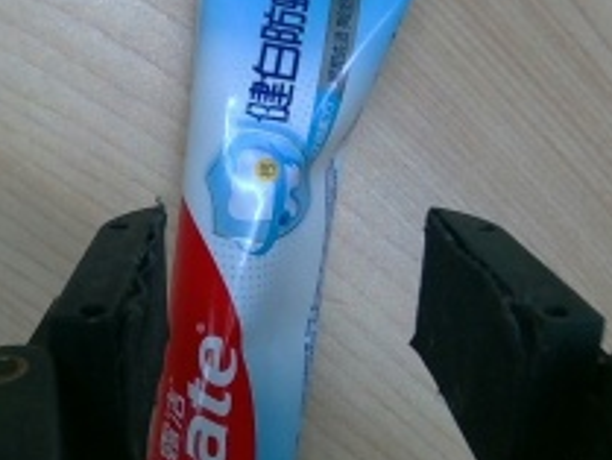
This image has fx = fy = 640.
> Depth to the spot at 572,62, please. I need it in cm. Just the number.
19.5
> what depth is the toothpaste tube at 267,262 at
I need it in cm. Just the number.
14.6
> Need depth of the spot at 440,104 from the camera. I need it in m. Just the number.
0.187
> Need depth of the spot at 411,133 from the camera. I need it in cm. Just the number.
18.5
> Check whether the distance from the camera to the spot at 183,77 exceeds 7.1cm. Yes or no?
Yes.
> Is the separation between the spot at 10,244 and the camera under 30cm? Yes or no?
Yes.
